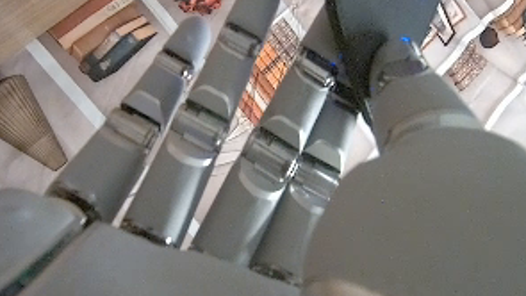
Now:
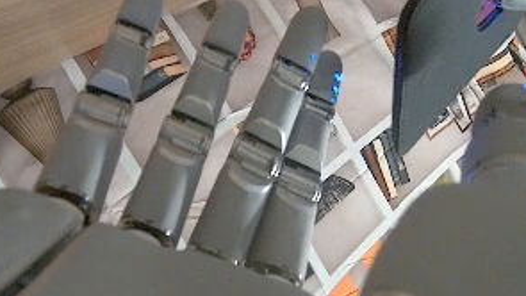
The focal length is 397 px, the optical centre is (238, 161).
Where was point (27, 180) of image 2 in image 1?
[19, 178]
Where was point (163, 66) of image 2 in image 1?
[131, 31]
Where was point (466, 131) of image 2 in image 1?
[449, 43]
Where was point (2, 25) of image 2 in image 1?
out of view
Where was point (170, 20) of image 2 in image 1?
out of view
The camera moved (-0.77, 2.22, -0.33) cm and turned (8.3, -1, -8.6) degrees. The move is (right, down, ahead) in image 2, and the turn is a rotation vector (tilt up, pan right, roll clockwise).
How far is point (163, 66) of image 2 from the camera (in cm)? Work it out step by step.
Same point in image 1: (131, 31)
Lens distortion: small, but non-square pixels can throw off triangulation
Depth ≈ 59.4 cm
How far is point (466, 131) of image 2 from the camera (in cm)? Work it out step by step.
Same point in image 1: (449, 43)
Lens distortion: small, but non-square pixels can throw off triangulation
Depth ≈ 85.7 cm
